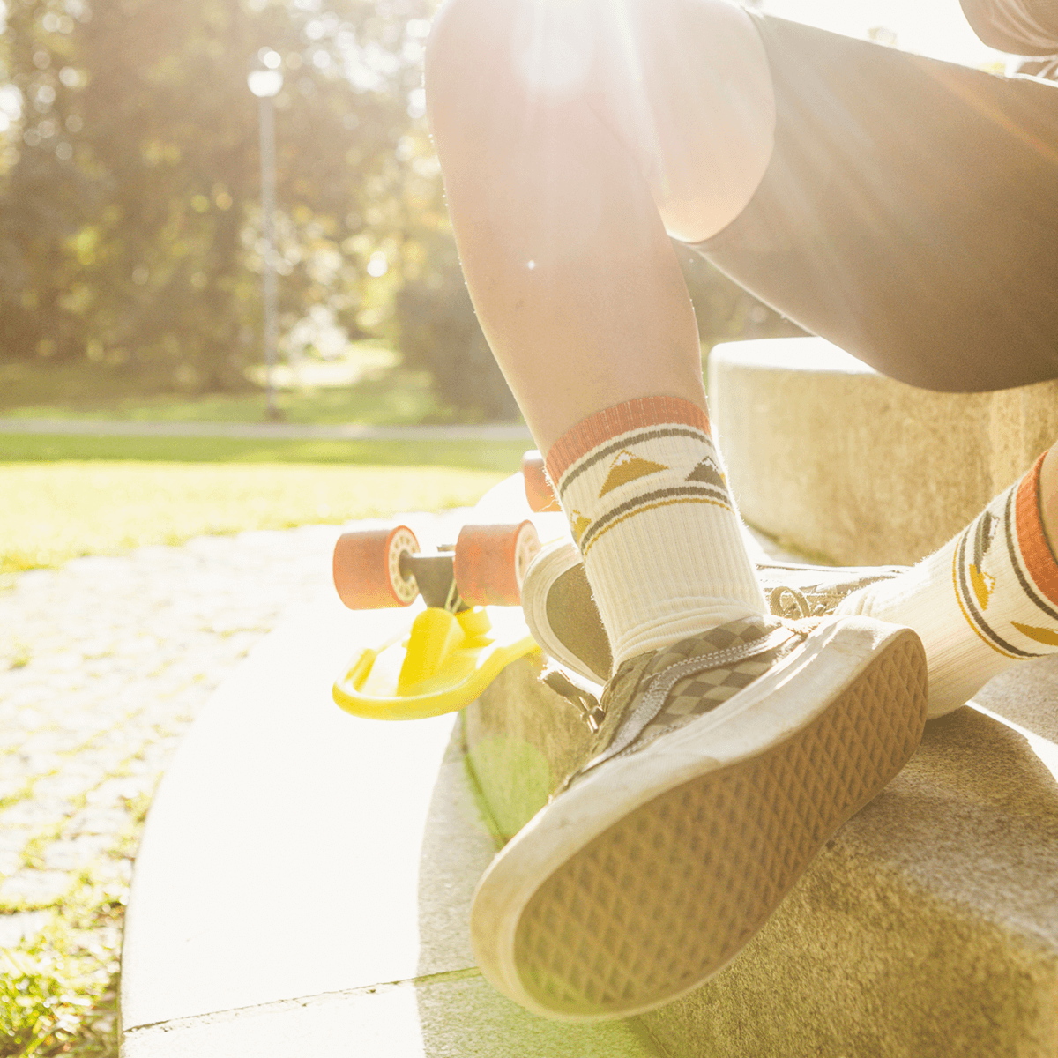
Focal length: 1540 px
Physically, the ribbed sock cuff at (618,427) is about 8.9cm in length.
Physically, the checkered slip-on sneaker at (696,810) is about 26.2cm in length.
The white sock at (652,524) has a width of 8.8cm.
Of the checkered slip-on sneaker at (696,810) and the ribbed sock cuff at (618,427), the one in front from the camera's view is the checkered slip-on sneaker.
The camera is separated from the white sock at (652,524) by 85.8cm.
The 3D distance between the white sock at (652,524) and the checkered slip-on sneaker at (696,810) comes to 18.1cm.
